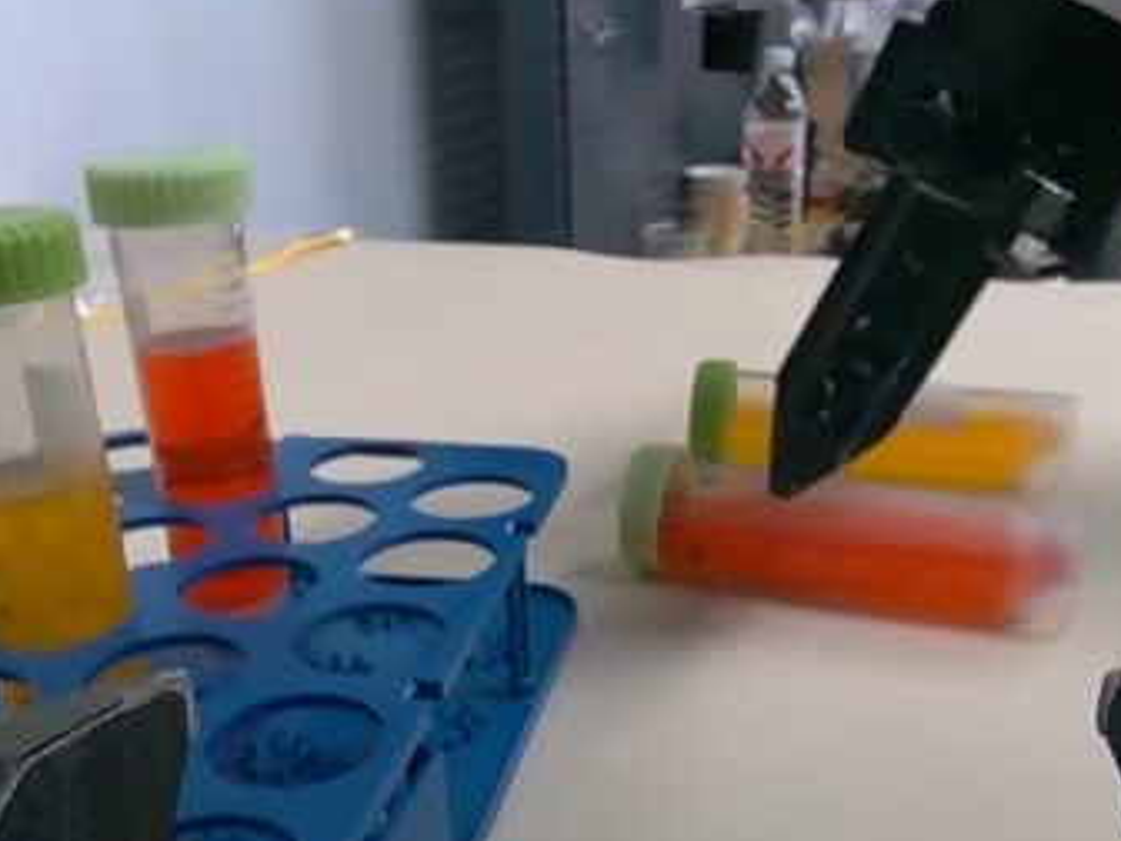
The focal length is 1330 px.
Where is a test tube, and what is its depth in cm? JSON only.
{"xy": [875, 548], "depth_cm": 33.3}
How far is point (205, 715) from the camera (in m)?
0.22
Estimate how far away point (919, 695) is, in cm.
30.3
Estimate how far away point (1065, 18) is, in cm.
25.4
